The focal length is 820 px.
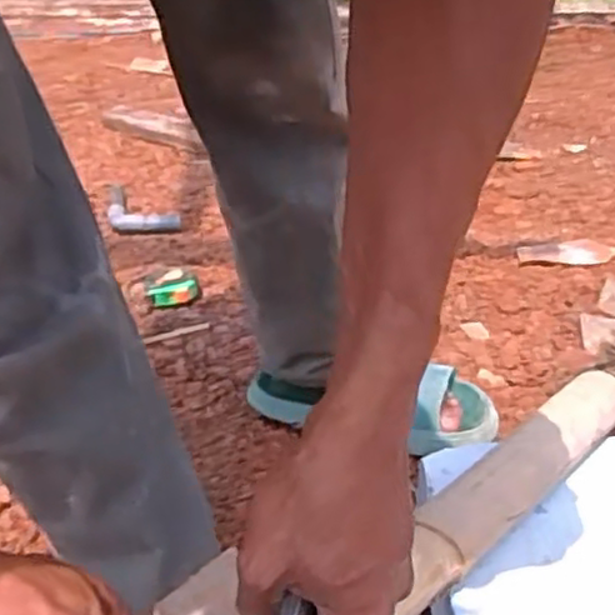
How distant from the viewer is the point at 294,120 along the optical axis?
2.196 ft

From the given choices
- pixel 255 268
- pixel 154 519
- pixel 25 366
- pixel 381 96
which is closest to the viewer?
pixel 381 96

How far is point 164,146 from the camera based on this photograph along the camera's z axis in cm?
170.3

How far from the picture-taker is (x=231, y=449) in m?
0.938

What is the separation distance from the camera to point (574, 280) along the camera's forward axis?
3.990 feet

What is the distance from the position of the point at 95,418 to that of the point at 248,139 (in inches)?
10.85

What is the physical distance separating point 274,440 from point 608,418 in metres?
0.407

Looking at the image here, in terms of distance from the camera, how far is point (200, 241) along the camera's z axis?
1.426 m

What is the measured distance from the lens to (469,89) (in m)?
0.303

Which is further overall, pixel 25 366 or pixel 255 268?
pixel 255 268

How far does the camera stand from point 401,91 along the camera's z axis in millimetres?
314

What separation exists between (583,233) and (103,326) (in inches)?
41.49

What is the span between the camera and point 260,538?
342 millimetres

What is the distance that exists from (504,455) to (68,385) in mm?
305

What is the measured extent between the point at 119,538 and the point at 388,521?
27.3cm

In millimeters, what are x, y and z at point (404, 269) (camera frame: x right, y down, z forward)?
(40, -15, 320)

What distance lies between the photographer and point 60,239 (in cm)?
53.2

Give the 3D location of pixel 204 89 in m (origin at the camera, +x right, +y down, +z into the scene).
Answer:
(-0.073, -0.166, 0.653)

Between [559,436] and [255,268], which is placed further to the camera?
[255,268]

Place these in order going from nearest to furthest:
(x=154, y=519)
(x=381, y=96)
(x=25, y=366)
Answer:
(x=381, y=96), (x=25, y=366), (x=154, y=519)

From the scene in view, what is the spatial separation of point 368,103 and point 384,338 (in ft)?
0.308

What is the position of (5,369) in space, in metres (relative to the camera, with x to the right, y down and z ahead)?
(-0.165, 0.036, 0.497)

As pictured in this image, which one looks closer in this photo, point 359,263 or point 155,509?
point 359,263
